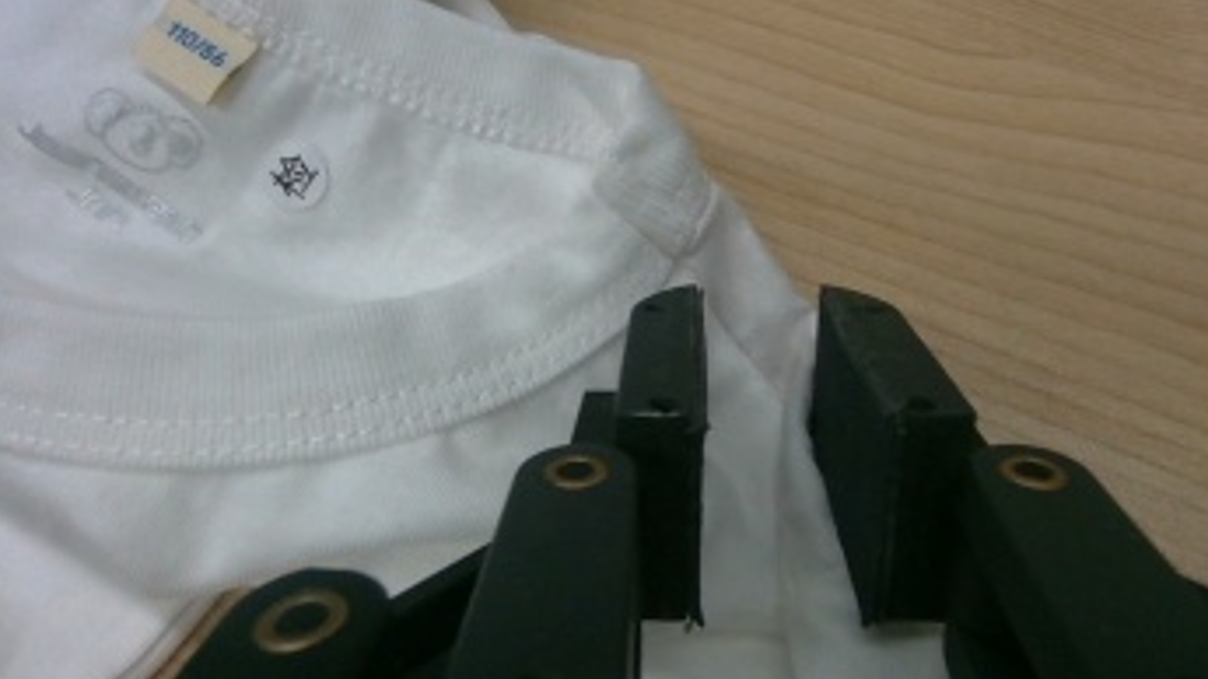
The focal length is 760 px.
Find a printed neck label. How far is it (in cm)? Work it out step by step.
Position in the image: (194, 47)
Edge pixels: (169, 85), (214, 18)
Apparent span = √((214 − 169)² + (85 − 18)²) = 81 px
Actual span ≈ 1.5 cm
Distance from the camera = focal length × actual span / apparent span = 760 × 1.5 / 81 = 14.1 cm
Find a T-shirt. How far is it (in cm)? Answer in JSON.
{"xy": [302, 274], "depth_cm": 12.0}
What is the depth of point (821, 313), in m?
0.098
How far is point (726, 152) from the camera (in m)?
0.146
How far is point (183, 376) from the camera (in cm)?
10.3
